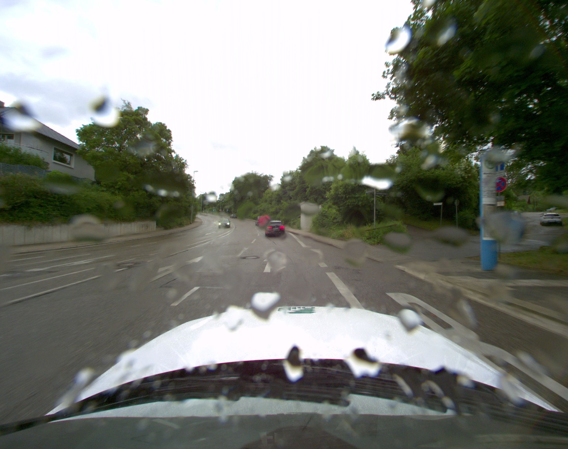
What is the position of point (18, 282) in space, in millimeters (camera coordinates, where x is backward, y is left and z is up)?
(-6286, 6912, -1479)

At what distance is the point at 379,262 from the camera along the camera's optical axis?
8.31 m

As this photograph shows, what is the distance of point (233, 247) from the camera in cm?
1324

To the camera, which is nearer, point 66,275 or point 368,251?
point 66,275

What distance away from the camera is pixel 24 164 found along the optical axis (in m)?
18.2

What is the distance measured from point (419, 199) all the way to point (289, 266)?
20.4 metres

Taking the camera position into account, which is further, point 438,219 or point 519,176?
point 438,219

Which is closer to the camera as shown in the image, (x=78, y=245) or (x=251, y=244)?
(x=251, y=244)

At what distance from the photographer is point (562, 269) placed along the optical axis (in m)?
6.45

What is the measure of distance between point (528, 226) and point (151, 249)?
42264 millimetres

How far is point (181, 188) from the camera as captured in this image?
28879 mm

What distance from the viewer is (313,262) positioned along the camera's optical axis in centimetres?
865

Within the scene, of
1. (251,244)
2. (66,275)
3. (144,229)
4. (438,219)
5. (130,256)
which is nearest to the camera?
(66,275)

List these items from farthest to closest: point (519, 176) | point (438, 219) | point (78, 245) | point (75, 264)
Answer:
point (438, 219) > point (78, 245) > point (75, 264) > point (519, 176)

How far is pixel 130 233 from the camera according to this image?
23910 mm

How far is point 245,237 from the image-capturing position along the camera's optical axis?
2070cm

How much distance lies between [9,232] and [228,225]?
2452 cm

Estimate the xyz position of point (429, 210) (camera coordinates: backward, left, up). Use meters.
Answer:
(-26.83, -17.79, 1.70)

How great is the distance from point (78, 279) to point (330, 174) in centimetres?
3289

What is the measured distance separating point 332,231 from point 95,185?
2252cm

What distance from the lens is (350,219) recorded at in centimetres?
1920

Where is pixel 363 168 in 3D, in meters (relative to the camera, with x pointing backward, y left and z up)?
(-17.82, -6.39, 4.43)

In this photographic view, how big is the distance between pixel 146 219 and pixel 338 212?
21840 millimetres
